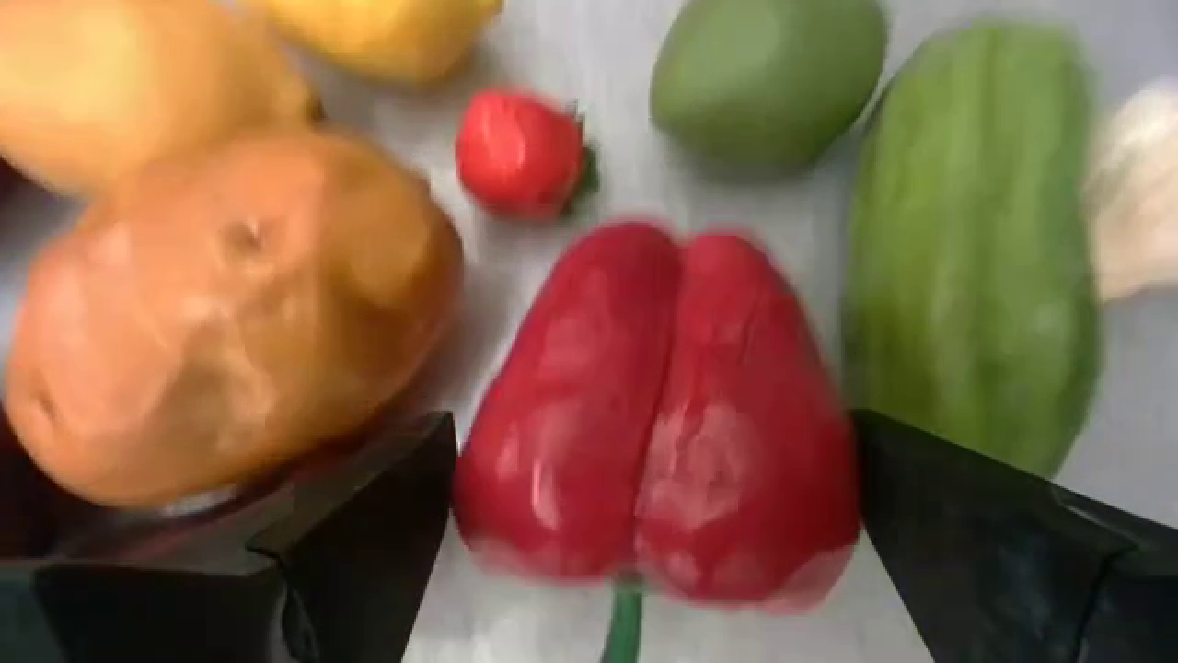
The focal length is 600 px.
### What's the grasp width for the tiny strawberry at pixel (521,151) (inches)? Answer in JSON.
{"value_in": 1.2}

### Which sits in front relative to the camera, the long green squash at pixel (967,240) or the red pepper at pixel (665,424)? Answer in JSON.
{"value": "red pepper"}

